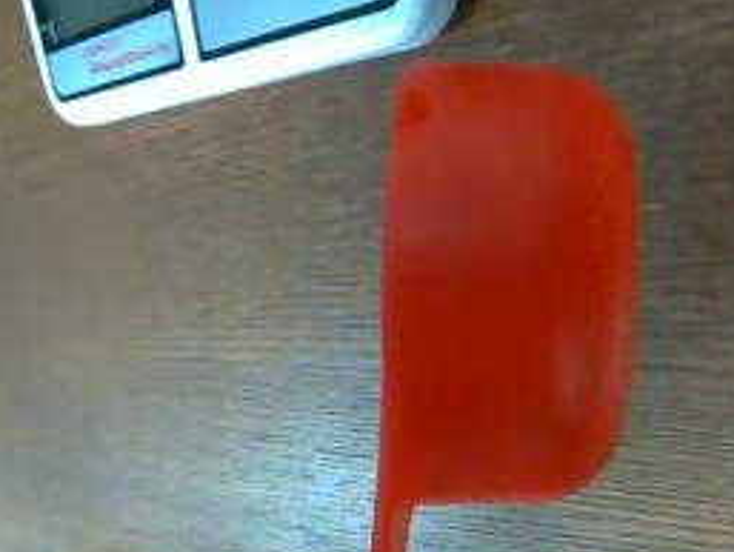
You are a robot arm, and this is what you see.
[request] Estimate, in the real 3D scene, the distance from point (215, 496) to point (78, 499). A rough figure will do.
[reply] 4 in.
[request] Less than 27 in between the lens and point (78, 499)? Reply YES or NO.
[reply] YES.
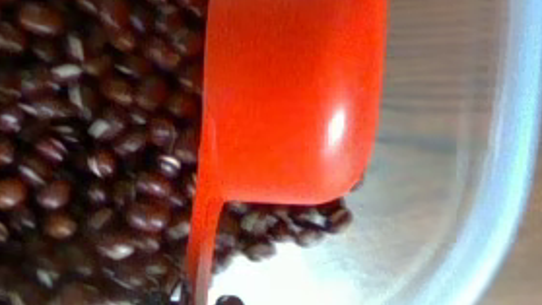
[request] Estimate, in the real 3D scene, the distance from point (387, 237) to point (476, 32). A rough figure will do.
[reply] 3 in.
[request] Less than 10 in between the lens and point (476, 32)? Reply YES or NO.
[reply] YES.
